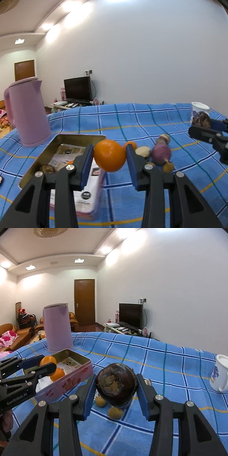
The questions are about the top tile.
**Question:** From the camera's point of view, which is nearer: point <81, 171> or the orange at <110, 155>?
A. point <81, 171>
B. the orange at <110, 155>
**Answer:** A

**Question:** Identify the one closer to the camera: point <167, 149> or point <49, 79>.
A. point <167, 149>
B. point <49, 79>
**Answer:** A

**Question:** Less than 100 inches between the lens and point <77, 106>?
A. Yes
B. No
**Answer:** A

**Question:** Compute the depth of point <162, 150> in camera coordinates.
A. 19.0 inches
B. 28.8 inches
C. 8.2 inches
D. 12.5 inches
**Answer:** C

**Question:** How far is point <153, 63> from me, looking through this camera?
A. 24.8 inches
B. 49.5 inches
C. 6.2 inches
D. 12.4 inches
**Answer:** B

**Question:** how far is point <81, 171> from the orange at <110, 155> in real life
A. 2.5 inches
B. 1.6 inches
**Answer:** B

